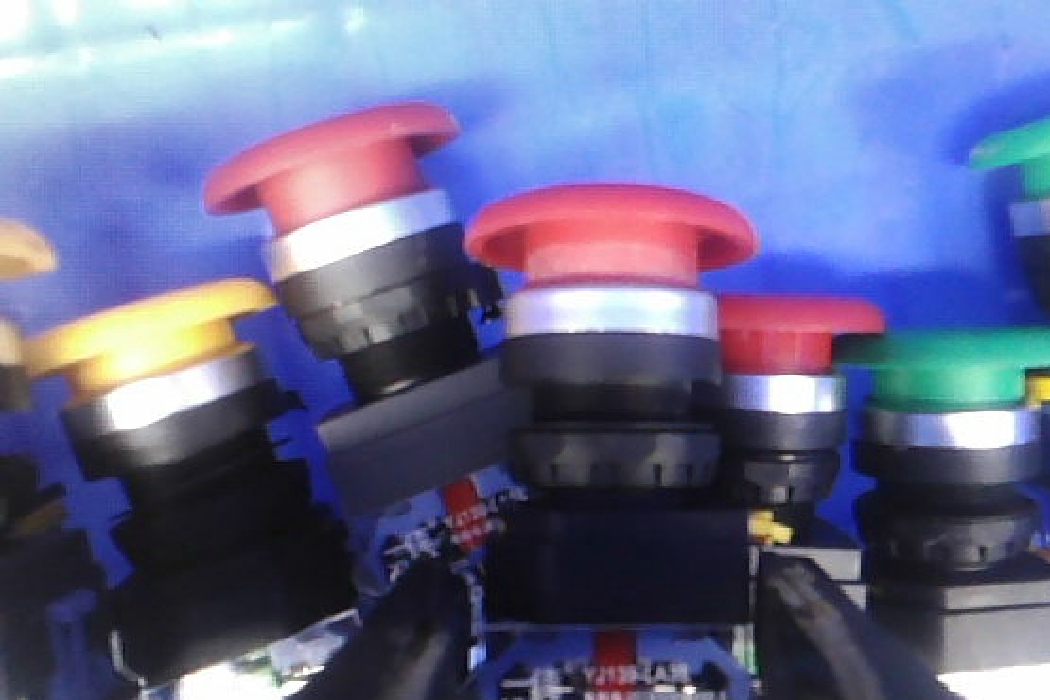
1. When the wrist drifts left in the image from above the red button located at column 347, row 161, is it going toward or away from the yellow button located at column 165, row 332?
Toward
2. If this photo were rotated 90 degrees counterclockwise, would the red button located at column 347, row 161 be below or above the yellow button located at column 165, row 332?
Above
